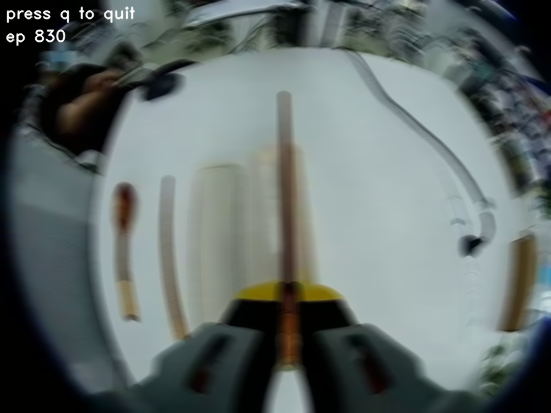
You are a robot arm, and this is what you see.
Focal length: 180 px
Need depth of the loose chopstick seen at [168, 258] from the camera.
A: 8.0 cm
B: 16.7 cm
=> B: 16.7 cm
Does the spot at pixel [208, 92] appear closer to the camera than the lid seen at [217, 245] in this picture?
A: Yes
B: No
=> B: No
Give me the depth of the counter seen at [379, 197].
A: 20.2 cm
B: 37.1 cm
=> A: 20.2 cm
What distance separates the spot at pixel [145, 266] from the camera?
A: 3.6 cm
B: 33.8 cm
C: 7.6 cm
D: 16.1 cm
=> D: 16.1 cm
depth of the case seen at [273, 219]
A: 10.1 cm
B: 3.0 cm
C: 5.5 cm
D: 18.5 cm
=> D: 18.5 cm
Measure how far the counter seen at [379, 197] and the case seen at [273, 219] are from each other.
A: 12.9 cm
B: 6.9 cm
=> A: 12.9 cm
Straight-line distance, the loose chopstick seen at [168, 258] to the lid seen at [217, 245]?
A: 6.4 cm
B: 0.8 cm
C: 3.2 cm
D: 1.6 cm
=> A: 6.4 cm
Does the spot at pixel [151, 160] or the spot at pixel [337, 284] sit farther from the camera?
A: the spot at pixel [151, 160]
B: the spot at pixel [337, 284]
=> A: the spot at pixel [151, 160]
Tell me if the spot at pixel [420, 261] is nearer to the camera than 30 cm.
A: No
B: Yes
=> B: Yes
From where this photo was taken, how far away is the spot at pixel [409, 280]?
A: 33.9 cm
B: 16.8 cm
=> B: 16.8 cm
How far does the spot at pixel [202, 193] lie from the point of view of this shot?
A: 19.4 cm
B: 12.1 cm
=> A: 19.4 cm
